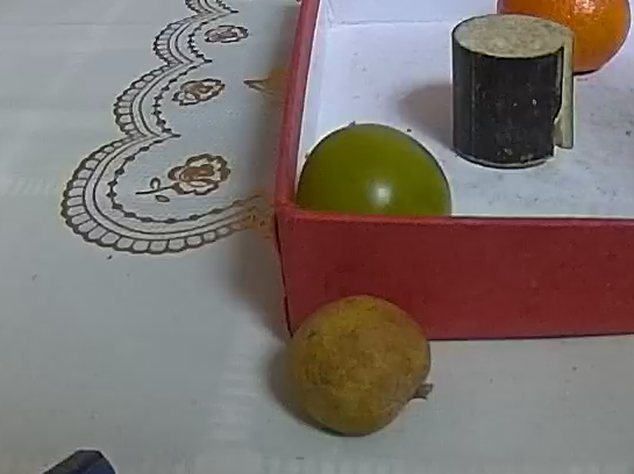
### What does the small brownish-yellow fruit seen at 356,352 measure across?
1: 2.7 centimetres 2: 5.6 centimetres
1

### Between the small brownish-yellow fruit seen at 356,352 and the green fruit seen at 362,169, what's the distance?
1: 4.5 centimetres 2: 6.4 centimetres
1

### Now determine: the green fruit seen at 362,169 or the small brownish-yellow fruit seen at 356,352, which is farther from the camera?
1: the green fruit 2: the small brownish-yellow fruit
1

